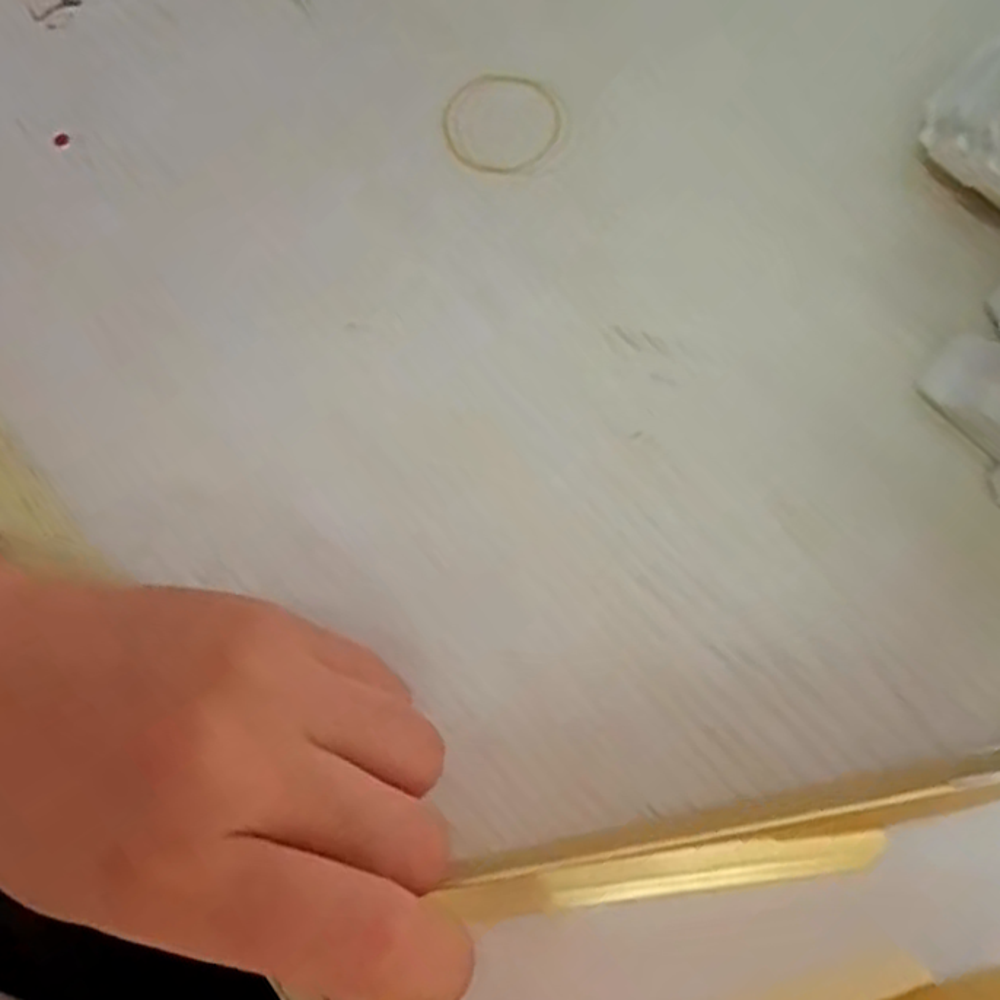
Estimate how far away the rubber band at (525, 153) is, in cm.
26.9
